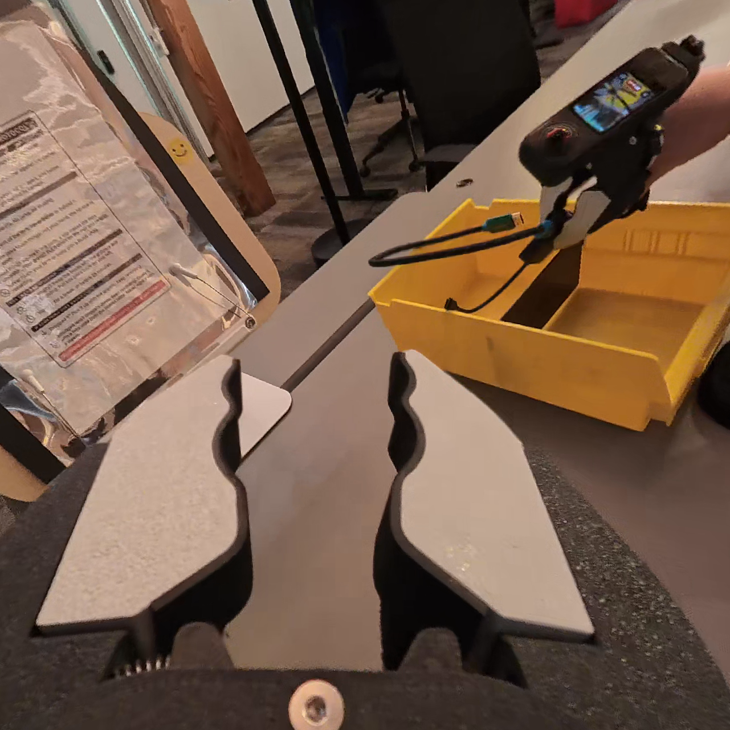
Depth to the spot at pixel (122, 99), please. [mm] 426
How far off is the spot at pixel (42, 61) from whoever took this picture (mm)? 374
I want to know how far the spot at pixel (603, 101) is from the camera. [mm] 363
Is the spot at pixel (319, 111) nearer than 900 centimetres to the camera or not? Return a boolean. true
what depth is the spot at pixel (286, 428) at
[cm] 54.7
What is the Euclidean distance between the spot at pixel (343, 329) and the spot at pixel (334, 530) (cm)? 31.7
